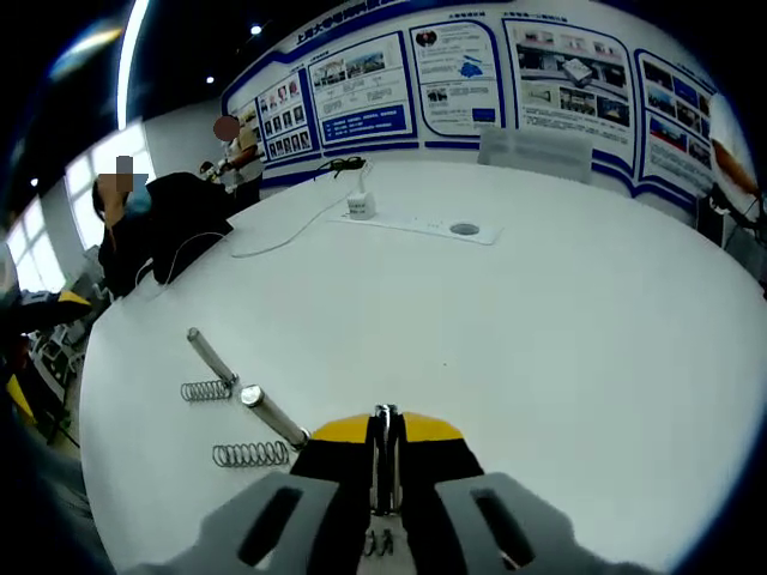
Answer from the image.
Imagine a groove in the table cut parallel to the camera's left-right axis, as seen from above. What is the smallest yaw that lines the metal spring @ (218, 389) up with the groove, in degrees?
11

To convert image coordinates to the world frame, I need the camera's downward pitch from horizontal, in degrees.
35

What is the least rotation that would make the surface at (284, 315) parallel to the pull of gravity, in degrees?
90

